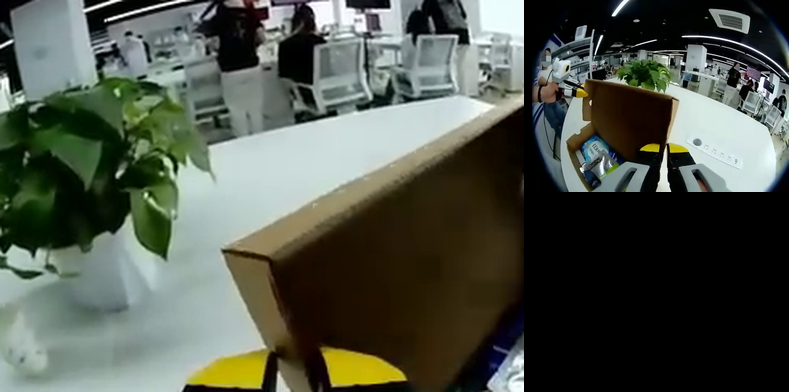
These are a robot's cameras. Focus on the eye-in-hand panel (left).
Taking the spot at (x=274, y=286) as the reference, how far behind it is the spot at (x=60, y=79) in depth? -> 14.0 ft farther.
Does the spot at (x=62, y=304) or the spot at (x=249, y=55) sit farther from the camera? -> The spot at (x=249, y=55), I'd say.
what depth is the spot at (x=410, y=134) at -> Close to 2.7 ft.
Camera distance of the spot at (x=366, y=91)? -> About 9.0 ft from the camera.
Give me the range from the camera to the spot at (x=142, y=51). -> Somewhere near 16.8 ft.
